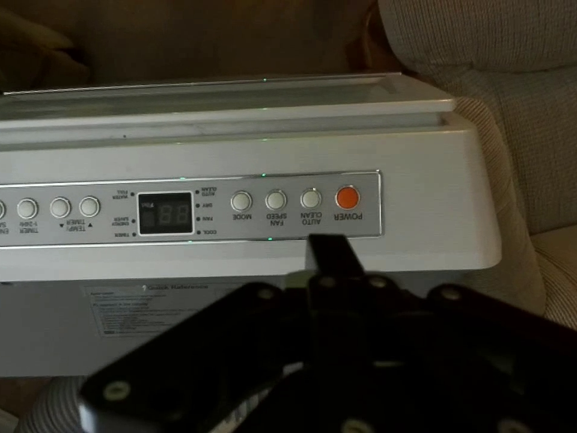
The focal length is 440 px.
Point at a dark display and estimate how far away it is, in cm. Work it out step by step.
Pixel: (165, 208)
Endpoints: (140, 214), (192, 212)
Span in the image = √((192 − 140)² + (214 − 212)²) = 52 px
Actual span ≈ 4.0 cm
Depth = focal length × actual span ÷ span in the image = 440 × 4.0 ÷ 52 = 33.8 cm
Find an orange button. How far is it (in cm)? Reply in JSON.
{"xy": [347, 197], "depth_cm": 32.1}
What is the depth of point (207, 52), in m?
1.087
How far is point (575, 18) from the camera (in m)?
0.600
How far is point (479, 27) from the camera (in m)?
0.605
